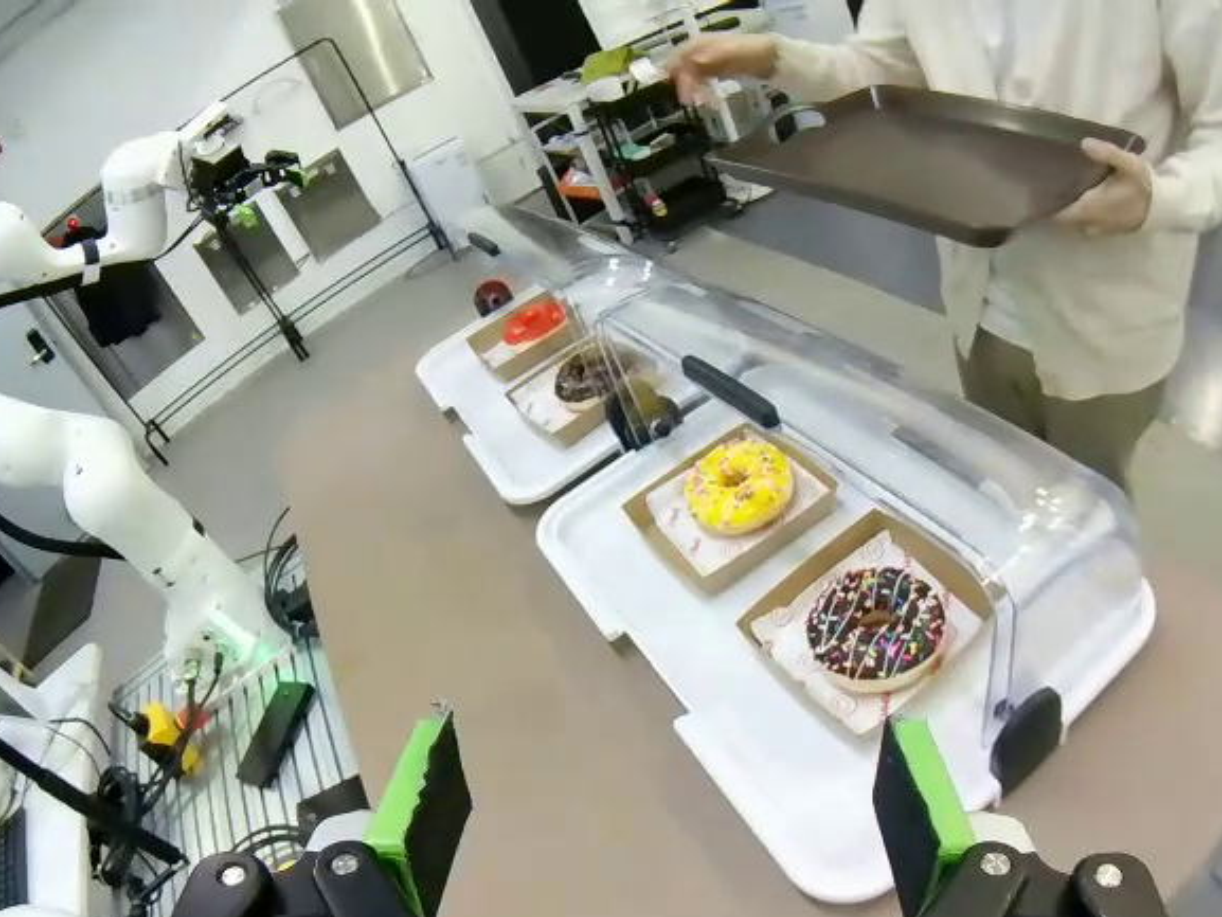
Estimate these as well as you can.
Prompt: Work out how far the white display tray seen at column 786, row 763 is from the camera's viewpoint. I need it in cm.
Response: Along the camera's viewing axis, the white display tray seen at column 786, row 763 is 47.7 cm out.

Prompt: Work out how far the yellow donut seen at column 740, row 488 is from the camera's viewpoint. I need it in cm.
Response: Along the camera's viewing axis, the yellow donut seen at column 740, row 488 is 63.0 cm out.

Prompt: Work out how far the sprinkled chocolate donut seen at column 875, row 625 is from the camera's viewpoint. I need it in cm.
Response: Along the camera's viewing axis, the sprinkled chocolate donut seen at column 875, row 625 is 49.6 cm out.

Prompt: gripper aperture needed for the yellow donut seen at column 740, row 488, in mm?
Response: The span of the yellow donut seen at column 740, row 488 from edge to edge is 91 mm.

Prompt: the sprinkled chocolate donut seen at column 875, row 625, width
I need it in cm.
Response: Side to side, the width of the sprinkled chocolate donut seen at column 875, row 625 is about 9.4 cm.

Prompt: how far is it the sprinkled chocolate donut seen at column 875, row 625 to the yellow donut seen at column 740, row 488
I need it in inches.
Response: The sprinkled chocolate donut seen at column 875, row 625 and the yellow donut seen at column 740, row 488 are 7.2 in apart.

